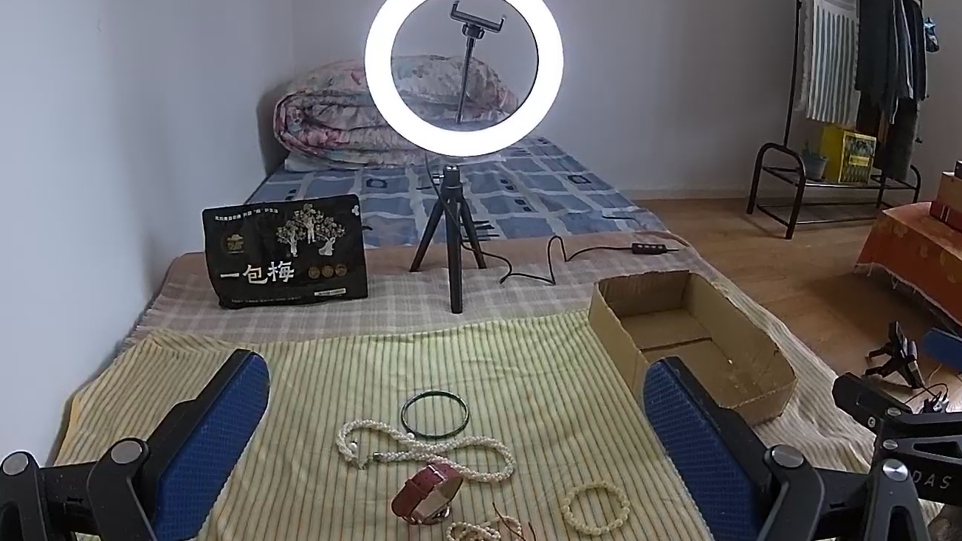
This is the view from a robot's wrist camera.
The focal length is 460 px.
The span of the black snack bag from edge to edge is 0.148 metres.
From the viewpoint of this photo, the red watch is 0.307 metres away.
